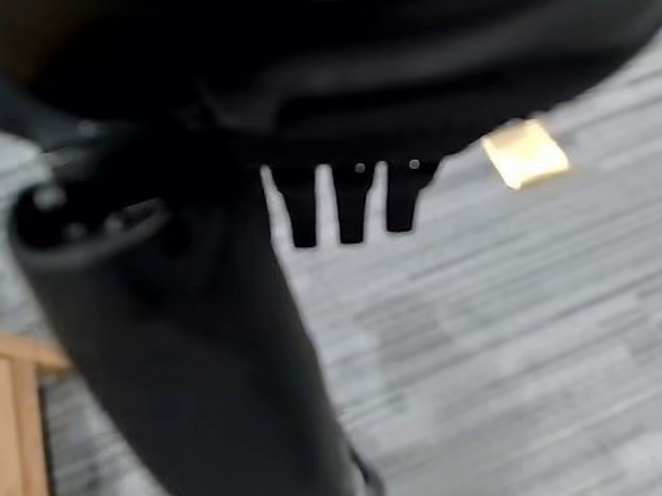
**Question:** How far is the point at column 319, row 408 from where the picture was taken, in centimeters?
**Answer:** 8

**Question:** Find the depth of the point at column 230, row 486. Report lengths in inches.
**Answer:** 3

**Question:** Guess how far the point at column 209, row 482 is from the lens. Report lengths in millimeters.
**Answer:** 76

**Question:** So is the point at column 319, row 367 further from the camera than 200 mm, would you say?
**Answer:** no

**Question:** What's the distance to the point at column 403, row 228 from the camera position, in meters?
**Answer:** 0.17

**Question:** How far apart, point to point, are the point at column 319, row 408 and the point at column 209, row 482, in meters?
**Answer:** 0.02

